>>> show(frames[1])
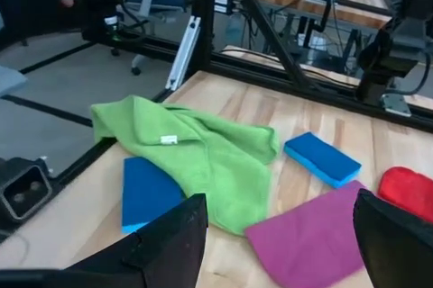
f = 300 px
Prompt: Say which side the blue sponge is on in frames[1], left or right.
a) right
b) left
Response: a

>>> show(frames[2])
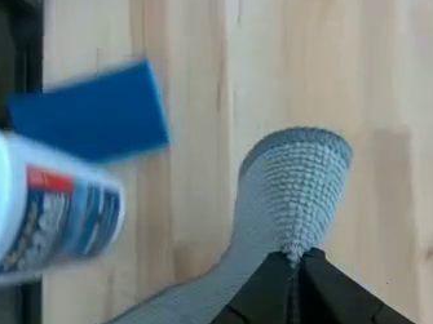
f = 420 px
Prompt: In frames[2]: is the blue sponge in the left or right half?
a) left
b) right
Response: a

